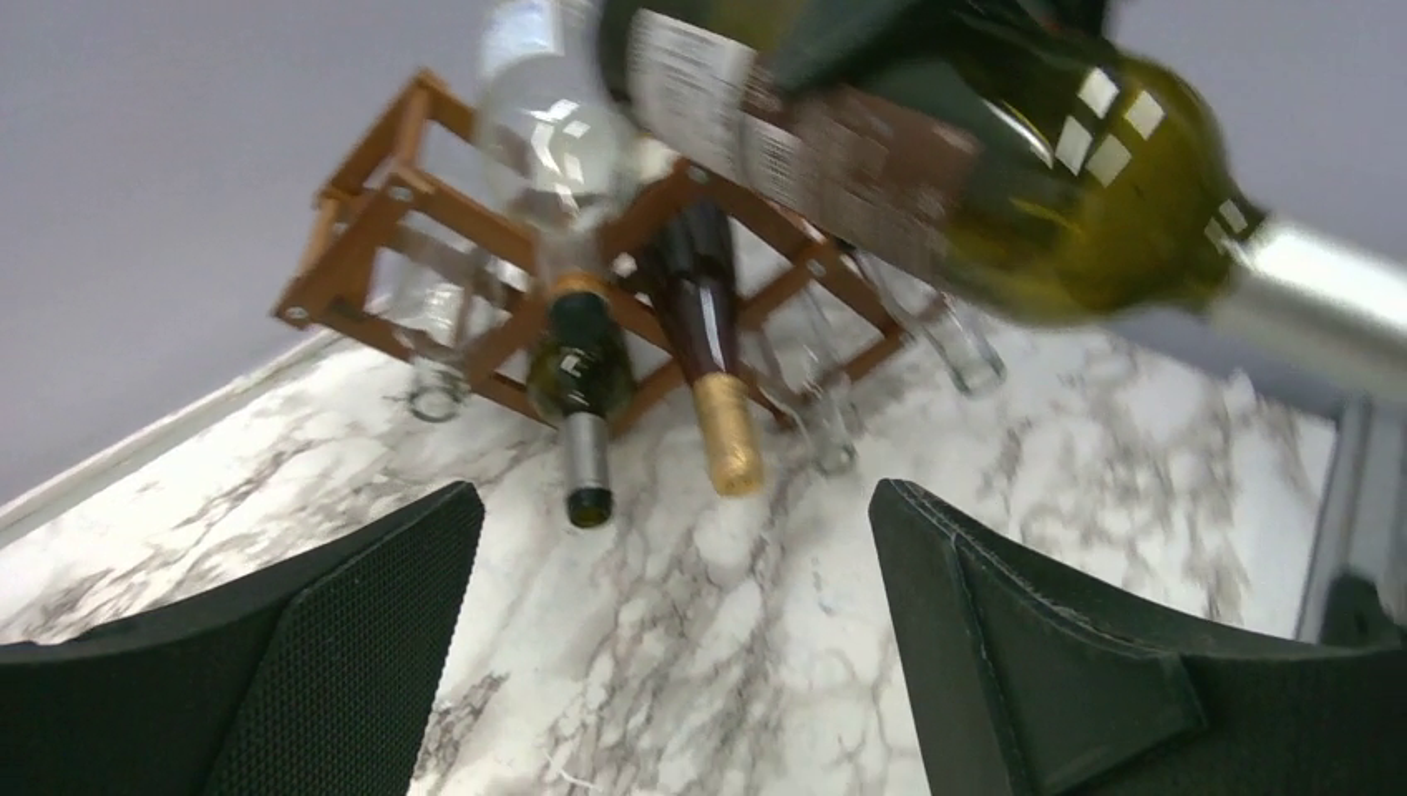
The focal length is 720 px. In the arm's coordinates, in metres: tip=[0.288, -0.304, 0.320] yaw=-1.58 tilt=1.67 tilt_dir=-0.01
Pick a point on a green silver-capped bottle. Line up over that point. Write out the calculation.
Green silver-capped bottle: pixel (574, 398)
Going straight down, the gripper lands: below the picture
Gap right in the picture ≈ -0.071 m
Gap up in the picture ≈ 0.236 m
Picture right, in the arm's axes = (cos(yaw), sin(yaw)) = (cos(-1.58), sin(-1.58)) = (-0.009, -1.000)
Picture up, in the arm's axes = (-sin(yaw), cos(yaw)) = (1.000, -0.009)
Move = gap right · picture right + gap up · picture up = -0.071 · (-0.009, -1.000) + 0.236 · (1.000, -0.009) = (0.237, 0.069) m
Target = tip + move = (0.288, -0.304) + (0.237, 0.069) = (0.525, -0.235) m
Length of the move = √(0.237² + 0.069²) = 0.247 m
Lined up before the move (within 0.02 m)? 0.247 ≥ 0.02, so no
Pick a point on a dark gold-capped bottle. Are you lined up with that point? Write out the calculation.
Dark gold-capped bottle: pixel (717, 373)
Going straight down, the gripper lands: below the picture
Gap right in the picture ≈ 0.017 m
Gap up in the picture ≈ 0.203 m
Picture right, in the arm's axes = (cos(yaw), sin(yaw)) = (cos(-1.58), sin(-1.58)) = (-0.009, -1.000)
Picture up, in the arm's axes = (-sin(yaw), cos(yaw)) = (1.000, -0.009)
Move = gap right · picture right + gap up · picture up = 0.017 · (-0.009, -1.000) + 0.203 · (1.000, -0.009) = (0.203, -0.019) m
Target = tip + move = (0.288, -0.304) + (0.203, -0.019) = (0.491, -0.323) m
Length of the move = √(0.203² + (-0.019)²) = 0.204 m
Lined up (within 0.02 m)? 0.204 ≥ 0.02, so no
